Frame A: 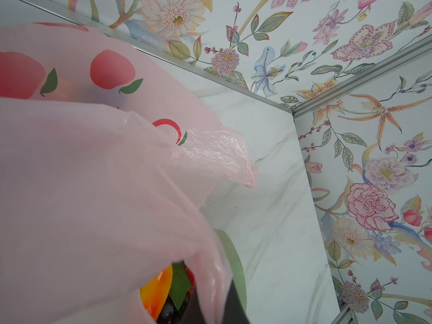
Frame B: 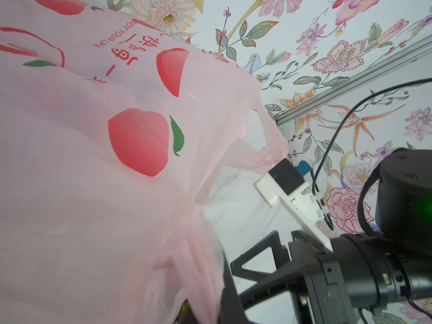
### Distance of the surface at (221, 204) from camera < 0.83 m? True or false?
True.

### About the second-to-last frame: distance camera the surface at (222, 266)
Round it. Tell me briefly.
Around 0.08 m.

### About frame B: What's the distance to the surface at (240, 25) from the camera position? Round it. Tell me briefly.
Close to 0.46 m.

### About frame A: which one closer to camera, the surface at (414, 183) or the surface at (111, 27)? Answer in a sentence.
That would be the surface at (111, 27).

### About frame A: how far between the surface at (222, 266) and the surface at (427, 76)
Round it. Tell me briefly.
~0.85 m

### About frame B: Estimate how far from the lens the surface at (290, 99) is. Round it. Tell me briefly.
Looks like 0.78 m.

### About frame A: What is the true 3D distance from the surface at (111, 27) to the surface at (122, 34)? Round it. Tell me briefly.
About 0.02 m.

